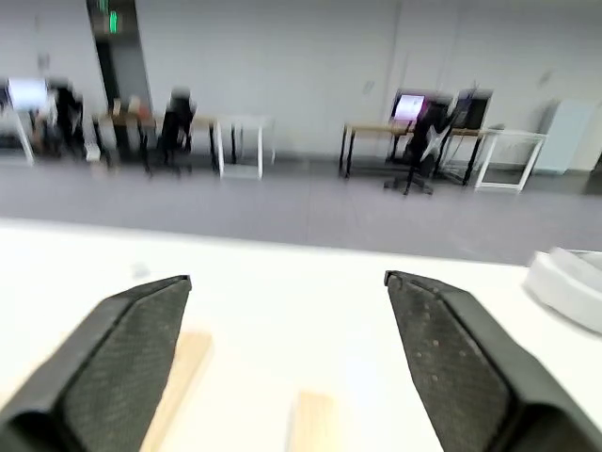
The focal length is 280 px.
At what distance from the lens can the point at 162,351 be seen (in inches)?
3.19

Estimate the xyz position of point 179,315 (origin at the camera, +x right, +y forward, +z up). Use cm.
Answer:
(-3.8, 9.3, -2.1)

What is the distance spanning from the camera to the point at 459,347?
6.1 centimetres

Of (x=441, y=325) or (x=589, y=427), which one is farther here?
(x=441, y=325)

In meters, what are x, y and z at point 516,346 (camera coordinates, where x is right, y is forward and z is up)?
(0.044, 0.057, -0.019)

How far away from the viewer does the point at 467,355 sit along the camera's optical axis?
0.192ft

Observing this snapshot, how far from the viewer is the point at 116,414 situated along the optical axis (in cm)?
6.1

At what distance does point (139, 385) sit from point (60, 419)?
0.022 metres

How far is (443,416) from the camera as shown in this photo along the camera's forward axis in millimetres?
66

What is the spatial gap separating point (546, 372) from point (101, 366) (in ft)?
0.279

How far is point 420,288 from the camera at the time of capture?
0.077 metres

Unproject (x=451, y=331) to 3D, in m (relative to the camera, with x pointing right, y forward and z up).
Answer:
(0.035, 0.063, -0.018)

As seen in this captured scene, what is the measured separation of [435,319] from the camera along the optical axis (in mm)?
69

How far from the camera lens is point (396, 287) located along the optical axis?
9.2 centimetres

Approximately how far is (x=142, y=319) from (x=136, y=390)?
0.016m

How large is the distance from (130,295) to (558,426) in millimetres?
90

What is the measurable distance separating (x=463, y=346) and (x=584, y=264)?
489mm

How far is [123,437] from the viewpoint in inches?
2.47

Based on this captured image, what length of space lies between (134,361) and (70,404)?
0.018 metres
